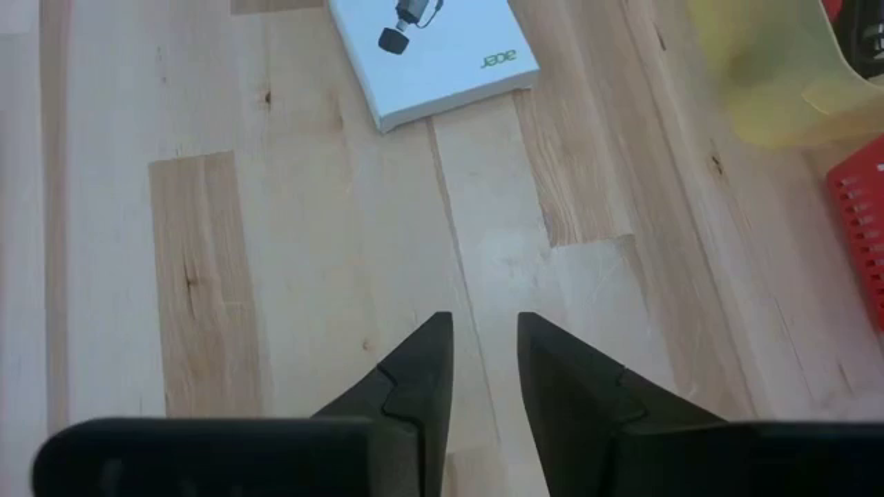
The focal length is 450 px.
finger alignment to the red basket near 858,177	Right by 18.8 centimeters, then up by 1.4 centimeters.
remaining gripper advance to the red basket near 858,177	11.7 centimeters.
